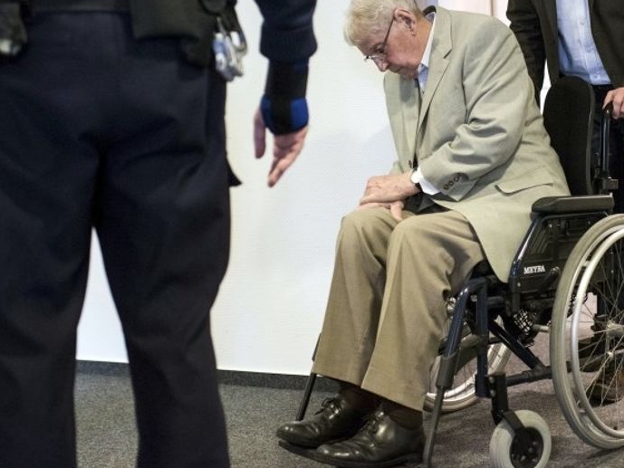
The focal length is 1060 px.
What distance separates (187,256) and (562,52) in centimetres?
182

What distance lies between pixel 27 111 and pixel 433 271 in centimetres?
118

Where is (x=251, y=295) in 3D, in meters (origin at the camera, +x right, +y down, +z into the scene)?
(-0.18, 0.18, 3.12)

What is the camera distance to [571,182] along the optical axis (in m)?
2.35

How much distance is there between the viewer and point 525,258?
2.08 m

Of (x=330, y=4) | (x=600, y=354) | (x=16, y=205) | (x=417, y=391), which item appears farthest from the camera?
(x=330, y=4)

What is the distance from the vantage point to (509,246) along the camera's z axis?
209 cm

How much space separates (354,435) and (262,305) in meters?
1.03

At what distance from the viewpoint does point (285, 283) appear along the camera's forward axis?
307cm

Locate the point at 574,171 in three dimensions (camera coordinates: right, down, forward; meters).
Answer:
(0.59, -0.14, 2.34)

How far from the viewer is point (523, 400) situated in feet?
9.20

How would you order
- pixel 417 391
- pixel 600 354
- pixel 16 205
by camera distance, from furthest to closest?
pixel 600 354
pixel 417 391
pixel 16 205

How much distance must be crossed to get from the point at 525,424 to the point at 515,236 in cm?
37

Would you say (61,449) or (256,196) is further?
(256,196)

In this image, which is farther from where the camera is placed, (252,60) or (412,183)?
(252,60)

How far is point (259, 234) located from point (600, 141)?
1.08 metres

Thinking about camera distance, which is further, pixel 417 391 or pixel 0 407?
pixel 417 391

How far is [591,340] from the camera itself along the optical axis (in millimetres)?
2368

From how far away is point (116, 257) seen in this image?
1.07 m

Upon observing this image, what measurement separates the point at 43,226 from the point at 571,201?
1351 millimetres

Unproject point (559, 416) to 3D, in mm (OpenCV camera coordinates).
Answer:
(612, 453, 2611)

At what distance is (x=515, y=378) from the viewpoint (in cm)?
214

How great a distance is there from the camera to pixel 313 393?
9.95ft
